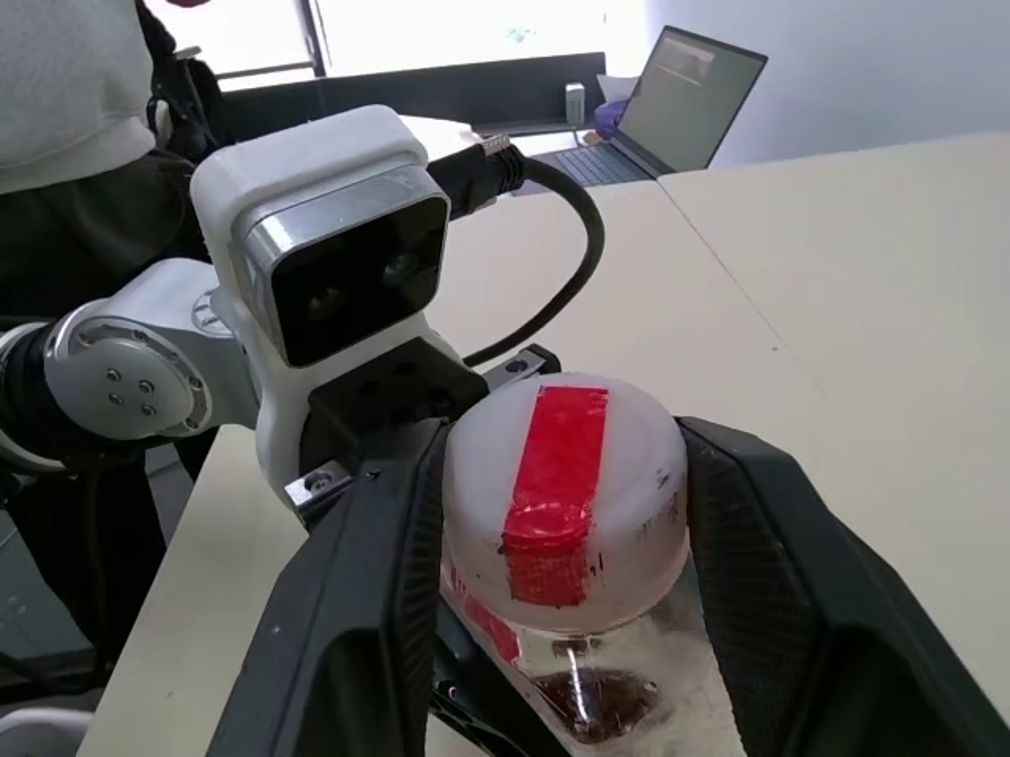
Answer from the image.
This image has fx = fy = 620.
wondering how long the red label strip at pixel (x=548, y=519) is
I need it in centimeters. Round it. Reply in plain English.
It's about 3 cm long.
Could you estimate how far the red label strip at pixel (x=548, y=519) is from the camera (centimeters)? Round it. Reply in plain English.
The red label strip at pixel (x=548, y=519) sits about 8 cm away.
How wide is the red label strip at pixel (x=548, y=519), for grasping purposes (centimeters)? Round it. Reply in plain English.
Probably around 1 cm.
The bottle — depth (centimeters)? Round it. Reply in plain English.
8 cm or so.
